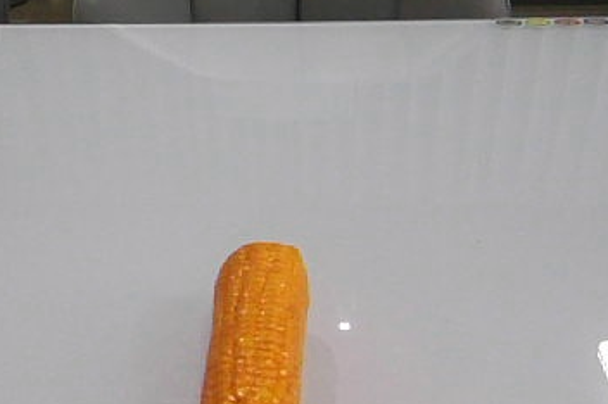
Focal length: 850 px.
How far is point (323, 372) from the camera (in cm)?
38.7
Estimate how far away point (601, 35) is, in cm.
81.1
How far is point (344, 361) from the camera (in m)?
0.393
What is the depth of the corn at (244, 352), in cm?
34.7
